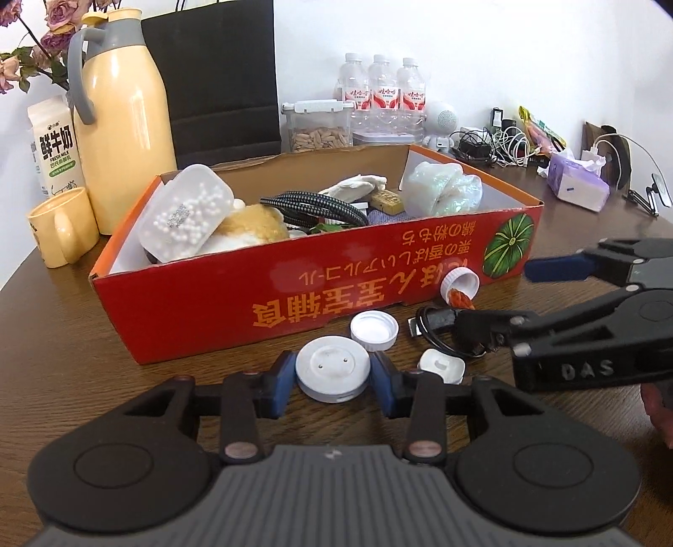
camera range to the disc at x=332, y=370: 153 mm.
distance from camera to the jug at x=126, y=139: 292 mm.
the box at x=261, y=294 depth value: 172 mm.
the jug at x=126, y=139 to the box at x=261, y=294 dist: 302 mm.
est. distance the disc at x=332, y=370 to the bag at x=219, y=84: 473 mm.
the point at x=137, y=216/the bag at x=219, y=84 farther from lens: The bag at x=219, y=84.
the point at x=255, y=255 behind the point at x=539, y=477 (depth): 113 mm.
